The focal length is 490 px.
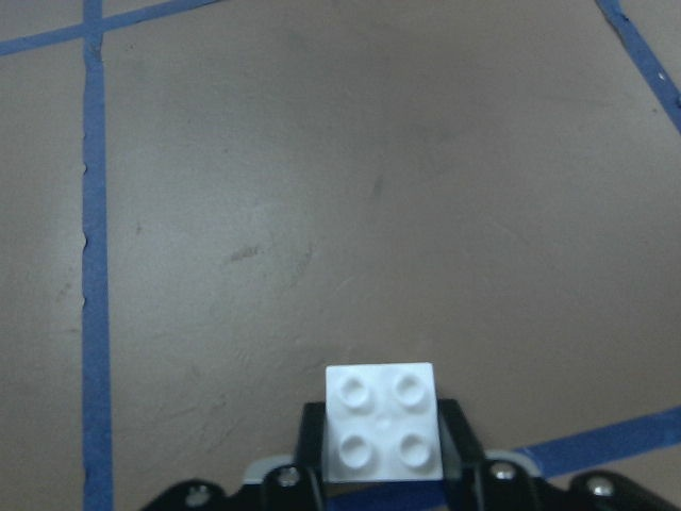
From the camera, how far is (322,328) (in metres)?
0.177

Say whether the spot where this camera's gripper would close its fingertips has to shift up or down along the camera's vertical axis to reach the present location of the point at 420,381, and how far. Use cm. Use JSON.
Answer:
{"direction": "up", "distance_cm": 1.9}

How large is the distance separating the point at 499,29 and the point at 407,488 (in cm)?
20.0

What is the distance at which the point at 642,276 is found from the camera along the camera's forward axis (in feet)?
0.574

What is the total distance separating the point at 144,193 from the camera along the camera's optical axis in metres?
0.208

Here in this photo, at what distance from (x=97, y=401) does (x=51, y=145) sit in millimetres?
122

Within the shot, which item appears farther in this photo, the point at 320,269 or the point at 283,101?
the point at 283,101

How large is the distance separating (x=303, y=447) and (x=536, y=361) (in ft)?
0.279

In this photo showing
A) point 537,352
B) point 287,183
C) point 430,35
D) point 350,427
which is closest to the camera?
point 350,427

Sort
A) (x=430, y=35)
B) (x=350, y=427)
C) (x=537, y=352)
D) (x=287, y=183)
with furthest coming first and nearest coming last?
(x=430, y=35), (x=287, y=183), (x=537, y=352), (x=350, y=427)

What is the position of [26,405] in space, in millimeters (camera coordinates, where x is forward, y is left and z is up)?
(175, 112, -53)

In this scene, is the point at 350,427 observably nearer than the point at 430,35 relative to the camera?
Yes

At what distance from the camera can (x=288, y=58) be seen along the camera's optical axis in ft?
0.765

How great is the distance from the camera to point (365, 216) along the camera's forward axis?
0.195 m

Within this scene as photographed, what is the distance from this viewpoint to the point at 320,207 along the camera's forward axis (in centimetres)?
19.8

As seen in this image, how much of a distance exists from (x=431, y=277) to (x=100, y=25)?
21.5 cm

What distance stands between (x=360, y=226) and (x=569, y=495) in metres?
0.115

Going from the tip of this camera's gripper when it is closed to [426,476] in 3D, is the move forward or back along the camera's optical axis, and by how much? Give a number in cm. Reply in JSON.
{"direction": "back", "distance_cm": 2.0}

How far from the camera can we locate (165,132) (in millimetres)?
221

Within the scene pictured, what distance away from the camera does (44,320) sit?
0.188m

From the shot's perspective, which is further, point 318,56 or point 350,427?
point 318,56

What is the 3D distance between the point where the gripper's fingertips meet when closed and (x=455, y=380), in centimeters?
3.1

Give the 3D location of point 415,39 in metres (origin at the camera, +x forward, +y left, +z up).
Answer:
(0.231, -0.034, 0.101)

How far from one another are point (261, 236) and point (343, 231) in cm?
3.2

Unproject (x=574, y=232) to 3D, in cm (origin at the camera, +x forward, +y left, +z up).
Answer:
(18.4, -8.6, 0.9)

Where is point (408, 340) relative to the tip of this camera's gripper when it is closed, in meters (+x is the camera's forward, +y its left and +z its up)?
(0.013, -0.011, 0.028)

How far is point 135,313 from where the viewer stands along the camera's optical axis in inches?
7.31
